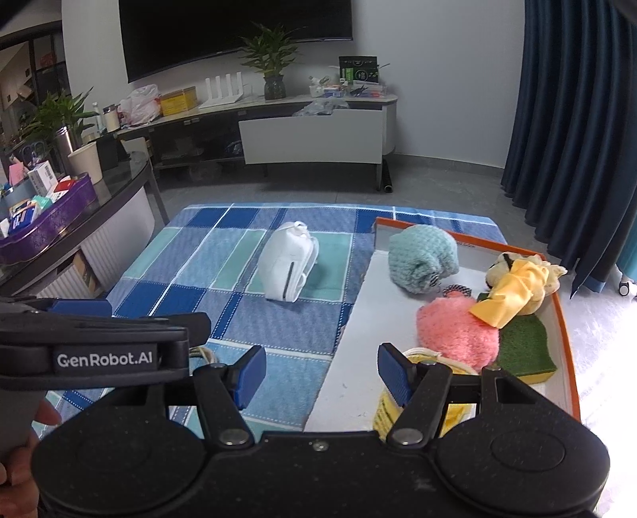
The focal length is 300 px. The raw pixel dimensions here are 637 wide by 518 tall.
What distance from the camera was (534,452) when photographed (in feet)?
0.137

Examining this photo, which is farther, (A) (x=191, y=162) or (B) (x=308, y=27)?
(A) (x=191, y=162)

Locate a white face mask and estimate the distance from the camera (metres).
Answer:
(288, 264), 0.323 metres

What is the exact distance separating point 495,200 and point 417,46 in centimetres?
89.8

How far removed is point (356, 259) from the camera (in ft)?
1.255

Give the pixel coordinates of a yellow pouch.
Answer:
(457,410)

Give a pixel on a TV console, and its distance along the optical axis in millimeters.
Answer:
(299, 132), 1109 millimeters

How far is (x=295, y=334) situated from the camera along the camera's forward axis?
0.298m

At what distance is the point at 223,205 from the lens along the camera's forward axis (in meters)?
0.522

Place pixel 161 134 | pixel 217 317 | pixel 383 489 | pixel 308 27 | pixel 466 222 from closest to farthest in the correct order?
pixel 383 489 → pixel 217 317 → pixel 466 222 → pixel 308 27 → pixel 161 134

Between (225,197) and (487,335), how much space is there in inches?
55.89

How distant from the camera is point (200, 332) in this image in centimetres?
14.9

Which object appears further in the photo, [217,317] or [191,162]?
[191,162]

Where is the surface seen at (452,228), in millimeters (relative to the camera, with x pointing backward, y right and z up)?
(-434, 209, 82)

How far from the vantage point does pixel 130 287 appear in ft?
1.186

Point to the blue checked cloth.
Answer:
(190,255)

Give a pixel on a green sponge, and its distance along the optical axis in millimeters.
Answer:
[526,346], 228 millimeters

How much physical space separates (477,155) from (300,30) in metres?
1.190

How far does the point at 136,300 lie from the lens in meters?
0.344

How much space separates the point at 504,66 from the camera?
101.5 cm

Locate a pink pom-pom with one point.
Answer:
(457, 330)

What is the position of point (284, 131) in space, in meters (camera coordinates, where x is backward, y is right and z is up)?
(-1.109, -0.146, 0.610)

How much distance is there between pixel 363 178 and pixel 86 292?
133.5cm
